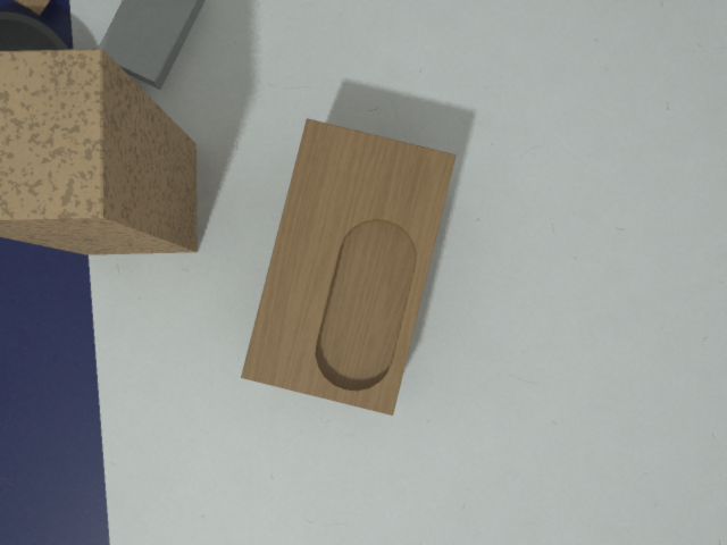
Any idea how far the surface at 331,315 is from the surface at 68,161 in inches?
approx. 6.2 inches
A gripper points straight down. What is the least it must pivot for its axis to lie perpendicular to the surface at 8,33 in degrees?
approx. 71°
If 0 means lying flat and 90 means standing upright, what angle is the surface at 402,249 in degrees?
approx. 0°
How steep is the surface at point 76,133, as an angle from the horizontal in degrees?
approx. 0°
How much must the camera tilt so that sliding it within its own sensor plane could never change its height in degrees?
approx. 3°
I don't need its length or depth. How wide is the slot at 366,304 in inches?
approx. 1.6 inches
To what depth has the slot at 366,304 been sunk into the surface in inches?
approx. 0.4 inches
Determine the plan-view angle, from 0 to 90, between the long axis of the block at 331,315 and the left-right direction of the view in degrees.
approx. 76°
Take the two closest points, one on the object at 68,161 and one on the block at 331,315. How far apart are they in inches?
approx. 2.2 inches
